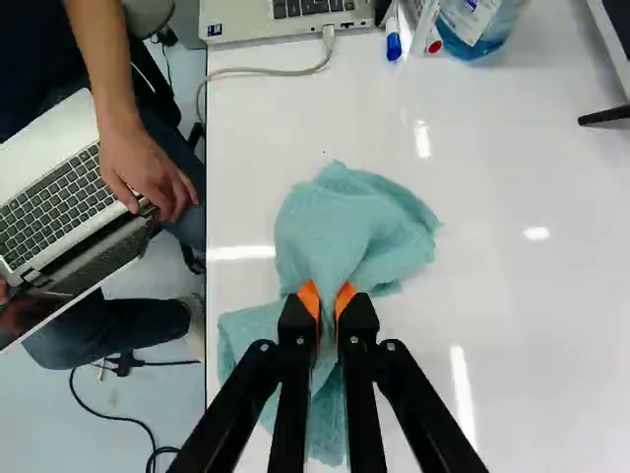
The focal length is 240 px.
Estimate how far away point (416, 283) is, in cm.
24.0
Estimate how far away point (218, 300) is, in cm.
24.2
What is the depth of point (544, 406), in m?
0.215
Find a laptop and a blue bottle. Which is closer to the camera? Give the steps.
Laptop: pixel (226, 20), depth ≈ 28.7 cm
Blue bottle: pixel (473, 27), depth ≈ 24.8 cm
Compare the depths: 24.8 < 28.7
Answer: blue bottle
